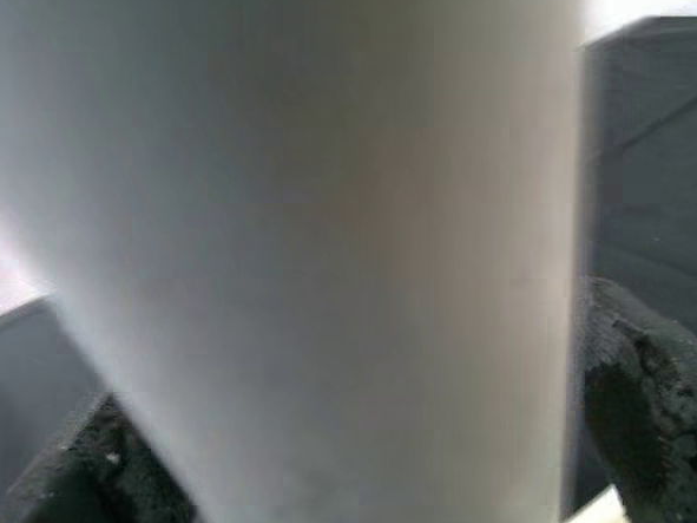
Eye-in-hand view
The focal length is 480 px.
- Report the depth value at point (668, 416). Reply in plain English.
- Roughly 5.9 centimeters.
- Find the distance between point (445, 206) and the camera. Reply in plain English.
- Somewhere near 3.8 centimeters.
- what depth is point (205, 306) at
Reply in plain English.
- 4.1 centimeters from the camera.
